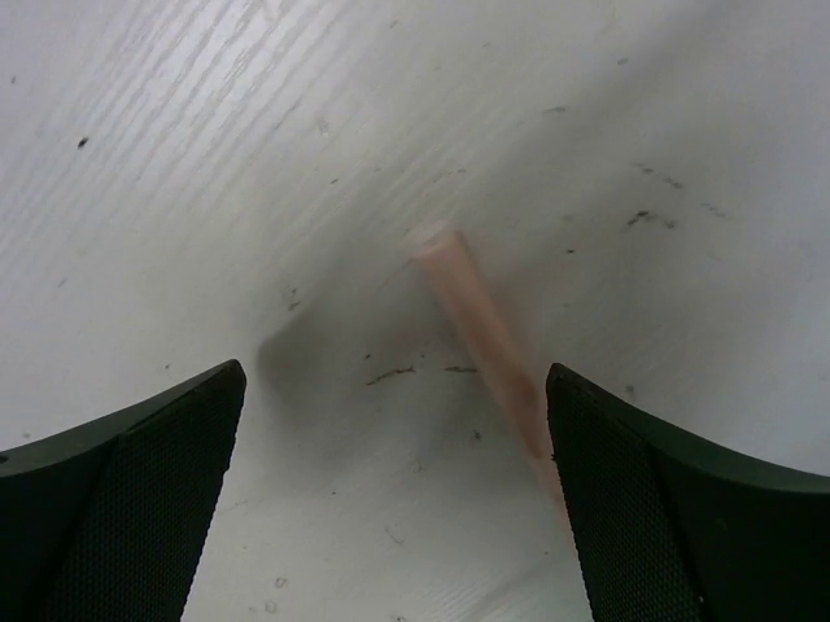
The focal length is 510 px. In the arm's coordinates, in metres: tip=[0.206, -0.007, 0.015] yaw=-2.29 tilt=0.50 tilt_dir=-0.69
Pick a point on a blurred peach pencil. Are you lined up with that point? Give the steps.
Blurred peach pencil: pixel (479, 331)
Going straight down, the gripper lands at: (395, 362)
Offset right in the picture ≈ 0.025 m
Offset up in the picture ≈ 0.011 m
Picture right, in the arm's axes = (cos(yaw), sin(yaw)) = (cos(-2.29), sin(-2.29)) = (-0.659, -0.752)
Picture up, in the arm's axes = (-sin(yaw), cos(yaw)) = (0.752, -0.659)
Move = offset right · picture right + offset up · picture up = 0.025 · (-0.659, -0.752) + 0.011 · (0.752, -0.659) = (-0.008, -0.026) m
Goal = tip + move = (0.206, -0.007) + (-0.008, -0.026) = (0.198, -0.033) m
Length of the move = √((-0.008)² + (-0.026)²) = 0.027 m
Lined up (within 0.02 m)? 0.027 ≥ 0.02, so no
